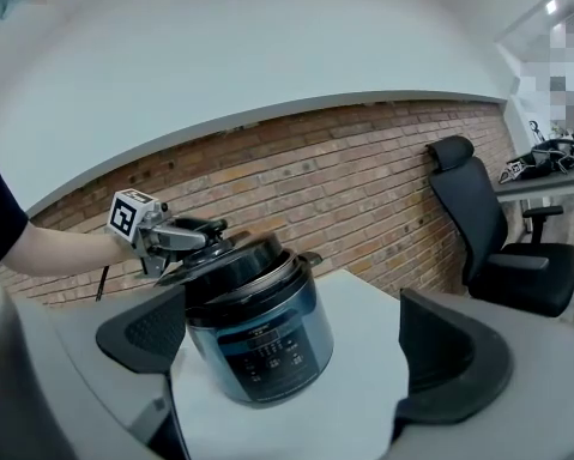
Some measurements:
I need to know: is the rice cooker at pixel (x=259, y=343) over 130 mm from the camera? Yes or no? yes
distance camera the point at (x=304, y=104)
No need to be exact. 603 mm or so.
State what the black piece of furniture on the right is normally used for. Sitting at a desk
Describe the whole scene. An electric cooker with a dark control panel stands on a white table, and a person's arm with a gripper device reaches to its lid from the left. Behind it are a brick wall with a white area above and a black office chair on the right. Dark gripper jaws frame the bottom of the view.
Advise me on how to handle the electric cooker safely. Keep it upright and lift the lid slowly in case there is hot steam inside.
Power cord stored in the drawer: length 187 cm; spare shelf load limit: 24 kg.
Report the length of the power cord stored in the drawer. 187 cm
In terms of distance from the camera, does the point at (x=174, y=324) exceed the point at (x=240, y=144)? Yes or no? no
